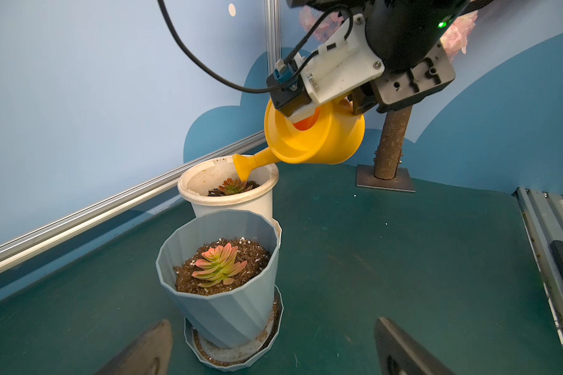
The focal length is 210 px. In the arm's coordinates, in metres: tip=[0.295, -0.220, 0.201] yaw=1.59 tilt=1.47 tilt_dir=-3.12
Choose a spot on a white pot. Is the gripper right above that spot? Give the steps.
White pot: pixel (234, 207)
Spot straight below the gripper: below the image
Offset right in the image ≈ -0.060 m
Offset up in the image ≈ 0.196 m
Image right, in the arm's axes = (cos(yaw), sin(yaw)) = (cos(1.59), sin(1.59)) = (-0.019, 1.000)
Image up, in the arm's axes = (-sin(yaw), cos(yaw)) = (-1.000, -0.019)
Move = offset right × image right + offset up × image up = -0.060 × (-0.019, 1.000) + 0.196 × (-1.000, -0.019) = (-0.195, -0.064) m
New position = tip + move = (0.295, -0.220) + (-0.195, -0.064) = (0.100, -0.284) m
Length of the move = √((-0.195)² + (-0.064)²) = 0.205 m
Lined up (within 0.02 m)? 0.205 ≥ 0.02, so no
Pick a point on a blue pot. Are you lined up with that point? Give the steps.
Blue pot: pixel (228, 311)
Spot straight below the gripper: below the image
Offset right in the image ≈ -0.048 m
Offset up in the image ≈ 0.061 m
Image right, in the arm's axes = (cos(yaw), sin(yaw)) = (cos(1.59), sin(1.59)) = (-0.019, 1.000)
Image up, in the arm's axes = (-sin(yaw), cos(yaw)) = (-1.000, -0.019)
Move = offset right × image right + offset up × image up = -0.048 × (-0.019, 1.000) + 0.061 × (-1.000, -0.019) = (-0.060, -0.049) m
New position = tip + move = (0.295, -0.220) + (-0.060, -0.049) = (0.235, -0.269) m
Length of the move = √((-0.060)² + (-0.049)²) = 0.077 m
Lined up (within 0.02 m)? 0.077 ≥ 0.02, so no
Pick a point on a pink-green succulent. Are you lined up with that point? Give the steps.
Pink-green succulent: pixel (218, 266)
Spot straight below the gripper: below the image
Offset right in the image ≈ -0.070 m
Offset up in the image ≈ 0.115 m
Image right, in the arm's axes = (cos(yaw), sin(yaw)) = (cos(1.59), sin(1.59)) = (-0.019, 1.000)
Image up, in the arm's axes = (-sin(yaw), cos(yaw)) = (-1.000, -0.019)
Move = offset right × image right + offset up × image up = -0.070 × (-0.019, 1.000) + 0.115 × (-1.000, -0.019) = (-0.114, -0.072) m
New position = tip + move = (0.295, -0.220) + (-0.114, -0.072) = (0.181, -0.292) m
Length of the move = √((-0.114)² + (-0.072)²) = 0.135 m
Lined up (within 0.02 m)? 0.135 ≥ 0.02, so no
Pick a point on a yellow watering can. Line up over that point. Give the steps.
Yellow watering can: pixel (315, 139)
Spot straight below the gripper: below the image
Offset right in the image ≈ 0.048 m
Offset up in the image ≈ 0.180 m
Image right, in the arm's axes = (cos(yaw), sin(yaw)) = (cos(1.59), sin(1.59)) = (-0.019, 1.000)
Image up, in the arm's axes = (-sin(yaw), cos(yaw)) = (-1.000, -0.019)
Move = offset right × image right + offset up × image up = 0.048 × (-0.019, 1.000) + 0.180 × (-1.000, -0.019) = (-0.181, 0.045) m
New position = tip + move = (0.295, -0.220) + (-0.181, 0.045) = (0.114, -0.175) m
Length of the move = √((-0.181)² + 0.045²) = 0.187 m
Lined up before moving (within 0.02 m)? 0.187 ≥ 0.02, so no
